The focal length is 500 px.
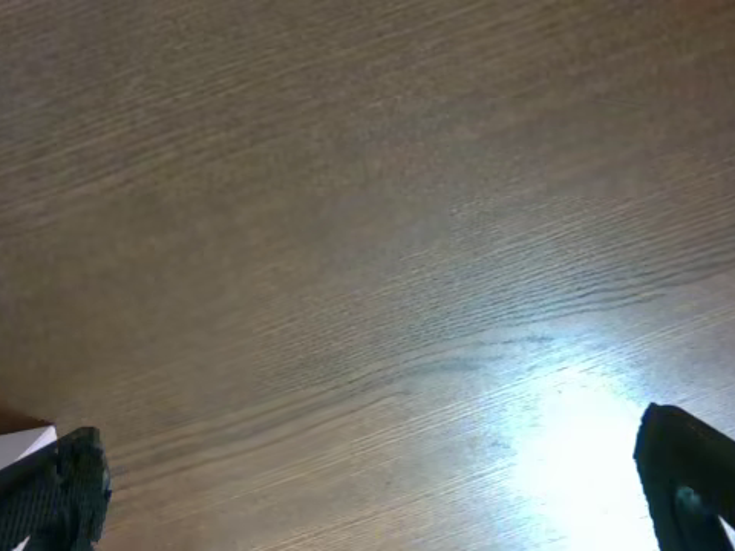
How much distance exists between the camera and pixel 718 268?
321 millimetres

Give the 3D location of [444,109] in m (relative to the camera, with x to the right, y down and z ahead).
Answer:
(0.043, -0.094, 0.281)

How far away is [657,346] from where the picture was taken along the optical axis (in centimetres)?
32.6

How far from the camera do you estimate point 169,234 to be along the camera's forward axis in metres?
0.275

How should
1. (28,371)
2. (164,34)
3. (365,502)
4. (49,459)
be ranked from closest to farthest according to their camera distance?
(49,459) < (164,34) < (28,371) < (365,502)

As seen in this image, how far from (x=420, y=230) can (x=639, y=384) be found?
180 mm

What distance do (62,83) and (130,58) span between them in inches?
1.52

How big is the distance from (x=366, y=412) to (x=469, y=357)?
0.237ft

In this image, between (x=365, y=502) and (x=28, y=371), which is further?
(x=365, y=502)

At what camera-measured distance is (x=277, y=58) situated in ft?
0.868

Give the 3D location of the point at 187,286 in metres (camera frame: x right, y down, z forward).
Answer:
(-0.104, 0.007, 0.281)

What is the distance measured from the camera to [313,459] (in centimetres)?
31.2

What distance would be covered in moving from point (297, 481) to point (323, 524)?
0.036m

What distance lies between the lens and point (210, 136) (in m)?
0.268

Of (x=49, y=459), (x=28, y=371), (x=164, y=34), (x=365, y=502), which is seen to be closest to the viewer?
(x=49, y=459)

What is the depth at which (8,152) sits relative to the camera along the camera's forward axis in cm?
25.6

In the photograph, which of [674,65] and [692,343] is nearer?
[674,65]

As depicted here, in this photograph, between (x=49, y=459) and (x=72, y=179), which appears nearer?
(x=49, y=459)

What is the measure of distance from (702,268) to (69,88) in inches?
15.19

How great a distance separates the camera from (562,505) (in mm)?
340

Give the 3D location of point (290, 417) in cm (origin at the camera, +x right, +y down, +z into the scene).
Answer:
(-4.8, 8.7, 30.4)

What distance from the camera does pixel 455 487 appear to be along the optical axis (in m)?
0.327

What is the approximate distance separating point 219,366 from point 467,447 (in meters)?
0.166
